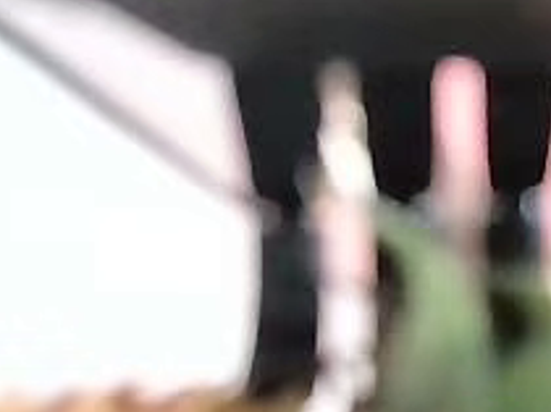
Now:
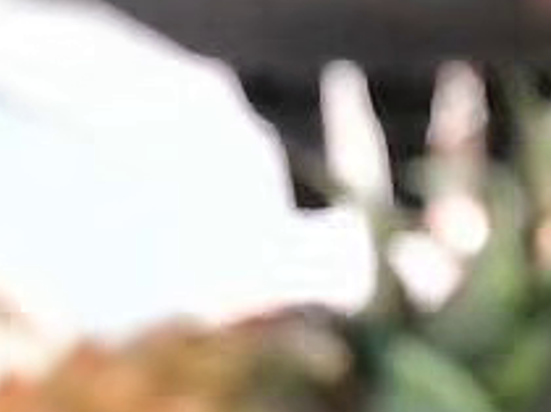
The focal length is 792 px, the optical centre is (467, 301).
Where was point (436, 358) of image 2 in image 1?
moved
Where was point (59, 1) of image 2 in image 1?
on the gripper
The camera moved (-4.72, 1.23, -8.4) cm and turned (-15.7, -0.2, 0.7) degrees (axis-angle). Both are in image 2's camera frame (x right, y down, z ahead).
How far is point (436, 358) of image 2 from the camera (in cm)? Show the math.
In image 1: it moved, so can't triangulate
Depth by eye ≈ 11.7 cm
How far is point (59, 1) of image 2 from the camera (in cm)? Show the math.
In image 1: it moves with the camera, so can't triangulate
Depth by eye ≈ 6.2 cm
